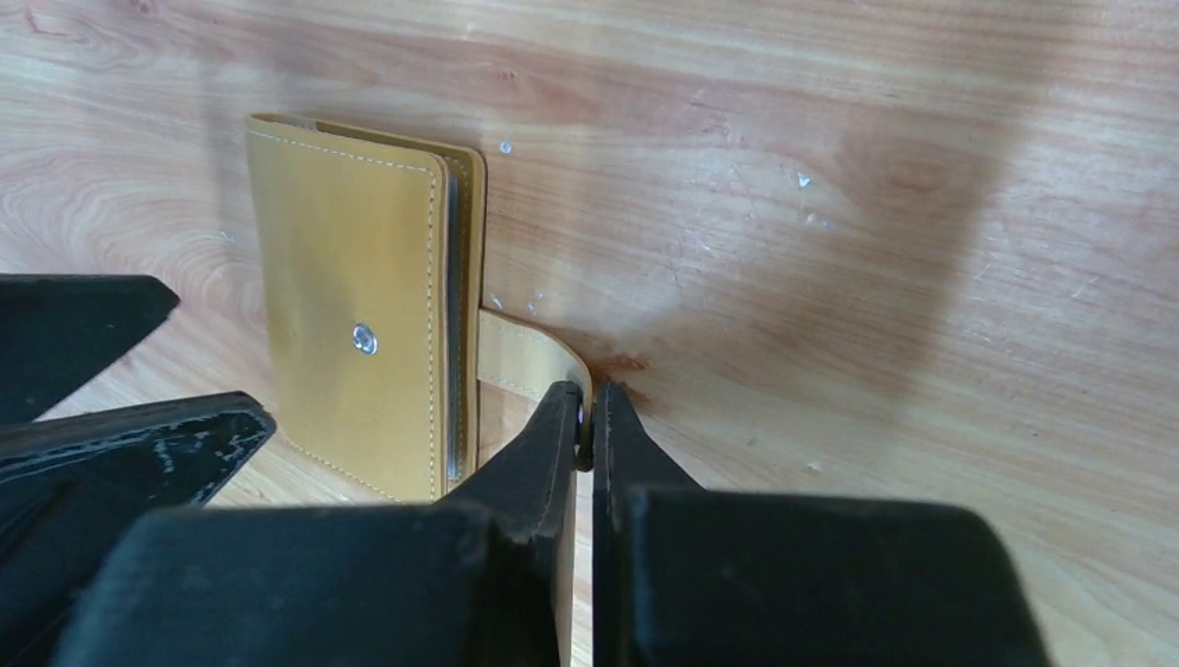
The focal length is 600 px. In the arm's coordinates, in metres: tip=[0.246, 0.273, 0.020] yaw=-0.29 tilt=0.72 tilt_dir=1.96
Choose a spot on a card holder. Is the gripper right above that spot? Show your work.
Card holder: pixel (387, 339)
Going straight down, the gripper lands at: (576, 389)
Offset right in the image ≈ -0.047 m
Offset up in the image ≈ 0.012 m
Image right, in the arm's axes = (cos(yaw), sin(yaw)) = (cos(-0.29), sin(-0.29)) = (0.958, -0.286)
Image up, in the arm's axes = (-sin(yaw), cos(yaw)) = (0.286, 0.958)
Move = offset right × image right + offset up × image up = -0.047 × (0.958, -0.286) + 0.012 × (0.286, 0.958) = (-0.042, 0.025) m
Goal = tip + move = (0.246, 0.273) + (-0.042, 0.025) = (0.204, 0.298) m
Distance to move = √((-0.042)² + 0.025²) = 0.049 m
Lined up (within 0.02 m)? 0.049 ≥ 0.02, so no
